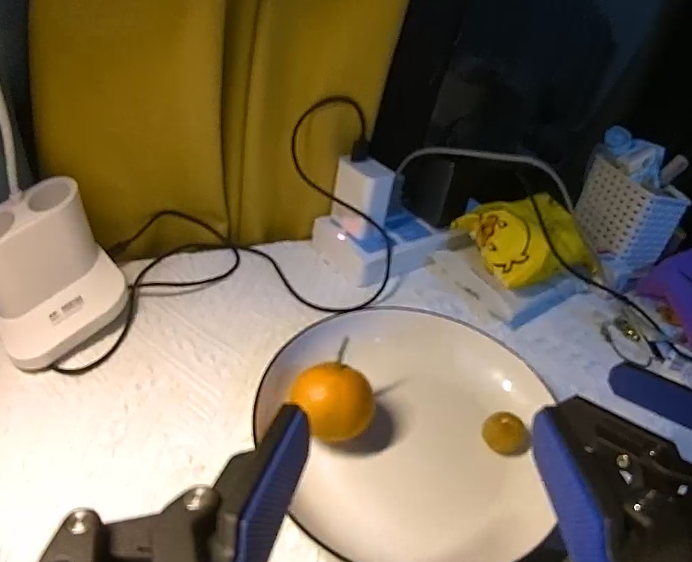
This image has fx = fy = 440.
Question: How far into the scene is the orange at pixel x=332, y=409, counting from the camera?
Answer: About 202mm.

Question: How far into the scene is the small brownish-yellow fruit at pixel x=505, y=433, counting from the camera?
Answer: About 221mm.

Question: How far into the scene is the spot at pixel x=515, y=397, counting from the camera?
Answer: About 252mm.

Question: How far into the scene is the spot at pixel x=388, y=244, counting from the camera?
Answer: About 342mm.

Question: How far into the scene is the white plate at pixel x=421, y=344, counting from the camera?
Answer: About 279mm.

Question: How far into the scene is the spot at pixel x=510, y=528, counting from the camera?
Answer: About 184mm.

